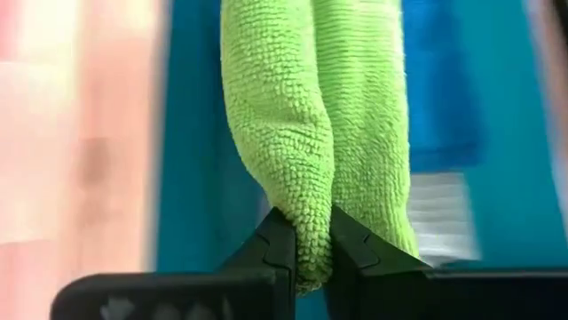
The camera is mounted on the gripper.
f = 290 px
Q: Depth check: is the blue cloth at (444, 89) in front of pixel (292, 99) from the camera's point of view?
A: No.
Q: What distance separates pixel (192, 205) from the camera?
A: 19.2 centimetres.
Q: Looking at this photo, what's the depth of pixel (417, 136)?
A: 19.4 centimetres.
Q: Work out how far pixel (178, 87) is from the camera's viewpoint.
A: 20.7 centimetres.
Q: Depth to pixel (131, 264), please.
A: 18.4 centimetres.
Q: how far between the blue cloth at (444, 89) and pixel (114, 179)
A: 23.7 centimetres.
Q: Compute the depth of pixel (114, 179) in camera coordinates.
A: 19.4 centimetres.
